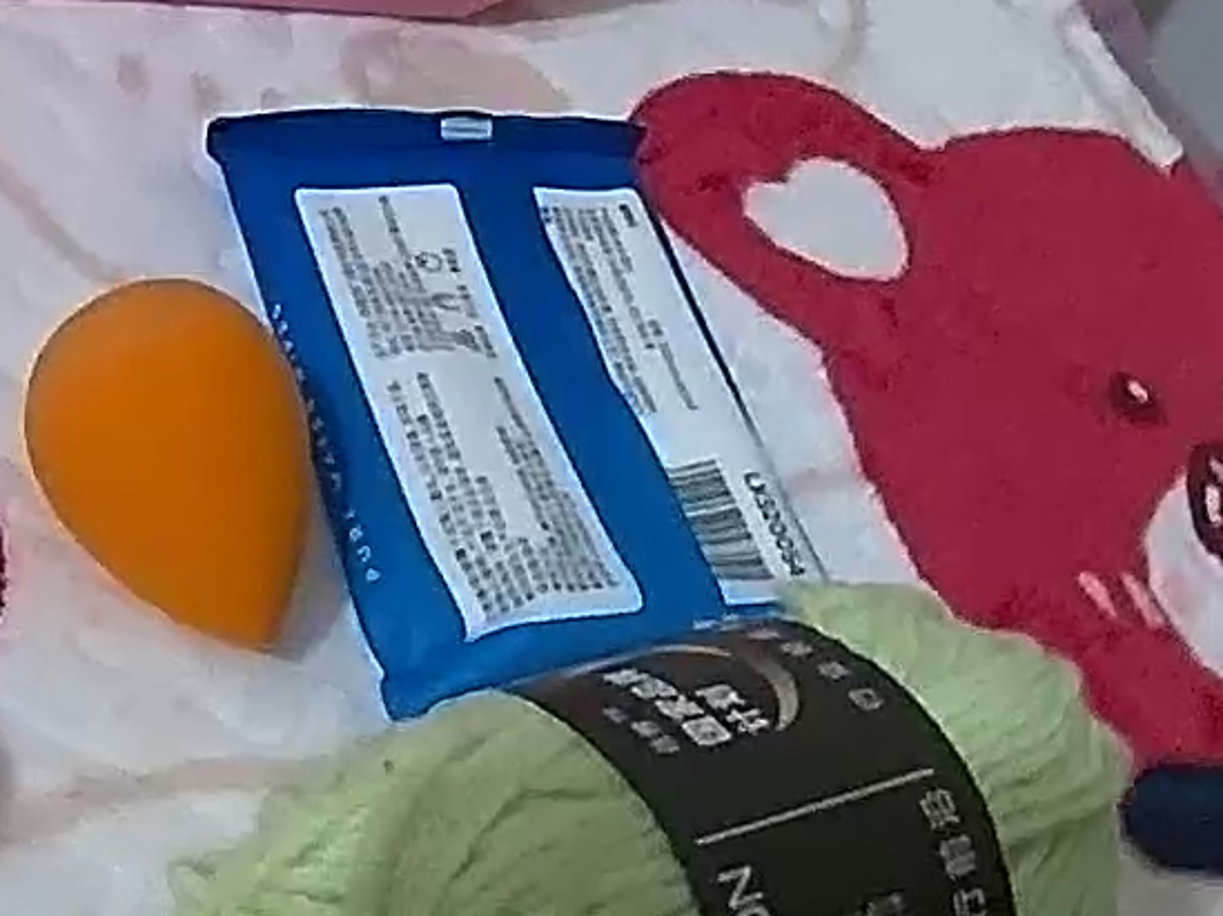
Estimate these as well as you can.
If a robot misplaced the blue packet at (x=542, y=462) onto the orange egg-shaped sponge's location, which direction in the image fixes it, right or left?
right
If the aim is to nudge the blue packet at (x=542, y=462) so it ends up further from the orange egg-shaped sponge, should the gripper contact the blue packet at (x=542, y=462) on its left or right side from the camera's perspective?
left
